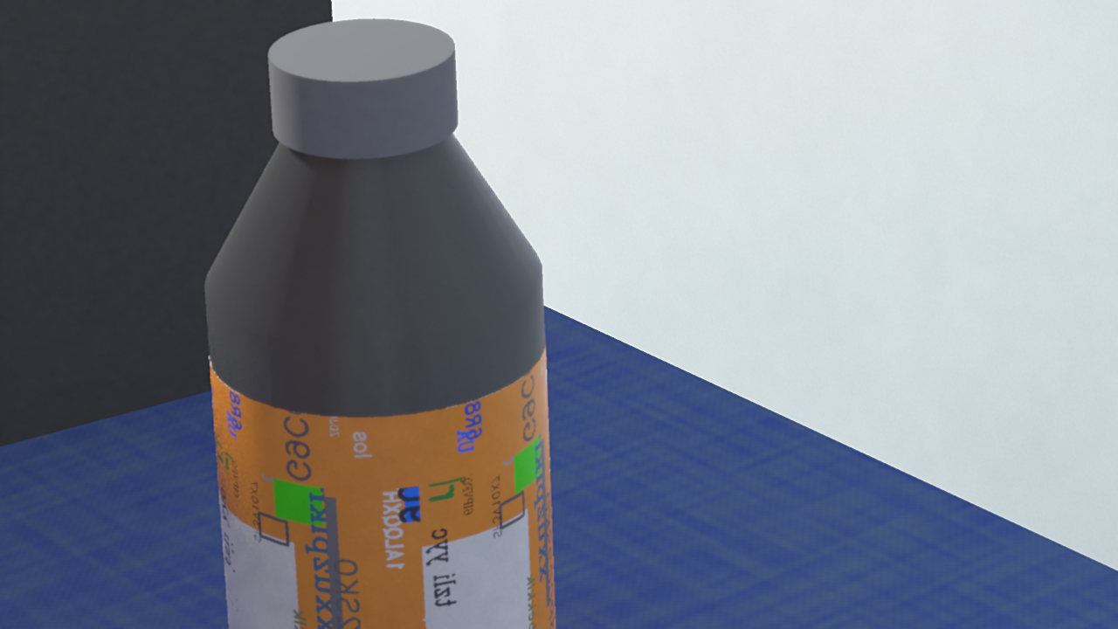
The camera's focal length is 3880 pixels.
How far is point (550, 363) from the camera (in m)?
0.823
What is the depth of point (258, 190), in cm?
63.0
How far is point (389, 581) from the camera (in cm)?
63.0
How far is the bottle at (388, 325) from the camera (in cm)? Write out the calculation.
Physical span: about 5.5 cm
Edge pixels: (208, 332), (543, 320)
Apparent span = sqrt((543 - 208)^2 + (332 - 320)^2) = 335 px
Depth = focal length * physical span / apparent span = 3880 * 5.5 / 335 = 63.7 cm
